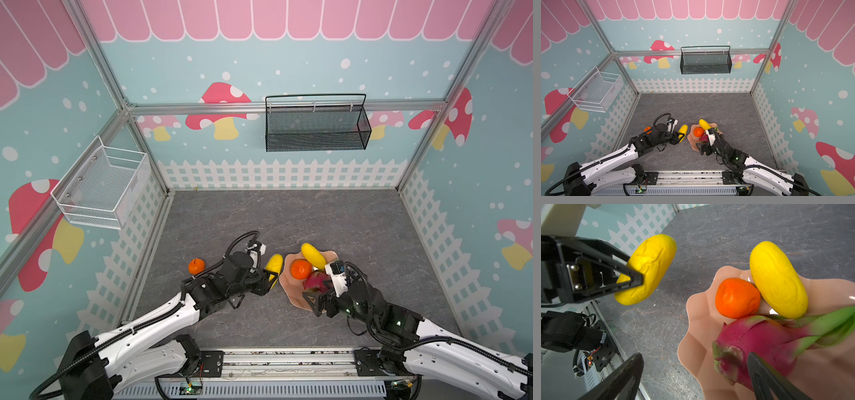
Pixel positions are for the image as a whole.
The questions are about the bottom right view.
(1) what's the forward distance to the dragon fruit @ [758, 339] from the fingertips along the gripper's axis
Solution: 1.3 in
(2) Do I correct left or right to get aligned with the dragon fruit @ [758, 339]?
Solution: right
